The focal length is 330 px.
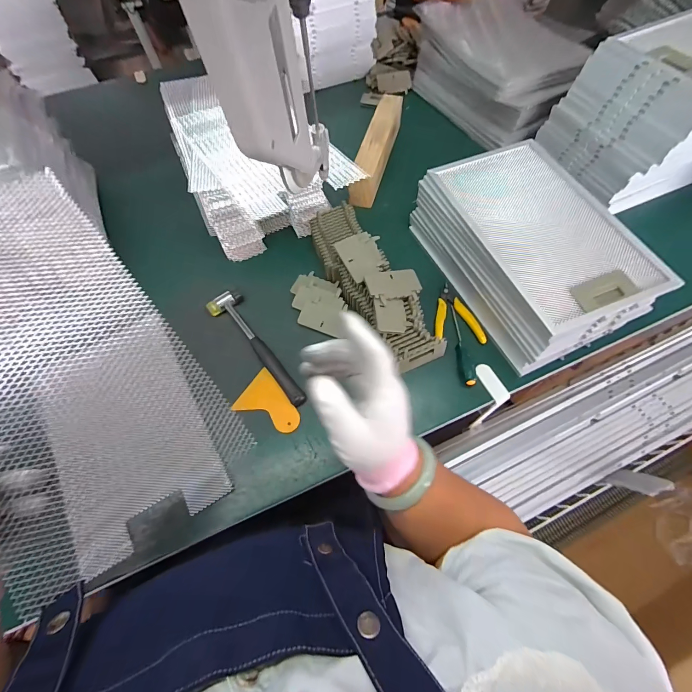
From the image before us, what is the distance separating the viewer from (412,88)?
2.752 feet

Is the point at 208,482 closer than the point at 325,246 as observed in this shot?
Yes

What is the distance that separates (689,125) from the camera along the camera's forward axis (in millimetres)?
465

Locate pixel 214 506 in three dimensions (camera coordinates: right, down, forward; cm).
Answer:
(-17.3, 21.1, 43.8)

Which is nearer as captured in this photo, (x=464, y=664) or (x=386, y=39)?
(x=464, y=664)

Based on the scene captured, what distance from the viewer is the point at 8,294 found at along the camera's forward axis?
373mm

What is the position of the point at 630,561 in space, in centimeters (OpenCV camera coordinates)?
(60.1, 45.6, 70.4)

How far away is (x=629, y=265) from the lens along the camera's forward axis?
451 millimetres

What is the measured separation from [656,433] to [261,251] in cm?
80.0

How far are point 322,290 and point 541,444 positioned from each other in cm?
48.1

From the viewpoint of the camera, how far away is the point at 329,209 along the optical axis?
0.611 metres

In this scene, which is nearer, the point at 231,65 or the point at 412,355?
the point at 231,65

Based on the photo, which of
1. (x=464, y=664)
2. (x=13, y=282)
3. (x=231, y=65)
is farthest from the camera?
(x=13, y=282)

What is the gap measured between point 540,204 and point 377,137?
0.343 m

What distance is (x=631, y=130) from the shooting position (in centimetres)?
52.8

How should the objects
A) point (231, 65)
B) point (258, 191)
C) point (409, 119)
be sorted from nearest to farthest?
point (231, 65) < point (258, 191) < point (409, 119)

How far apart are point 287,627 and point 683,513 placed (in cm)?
96.7

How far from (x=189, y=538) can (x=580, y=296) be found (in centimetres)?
59.9

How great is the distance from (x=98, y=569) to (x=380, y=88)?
108.6 cm

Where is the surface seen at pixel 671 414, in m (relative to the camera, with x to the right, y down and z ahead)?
(0.597, 0.127, 0.611)

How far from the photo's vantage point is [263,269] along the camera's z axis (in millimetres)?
617

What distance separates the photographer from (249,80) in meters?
0.149

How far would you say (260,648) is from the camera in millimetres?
200
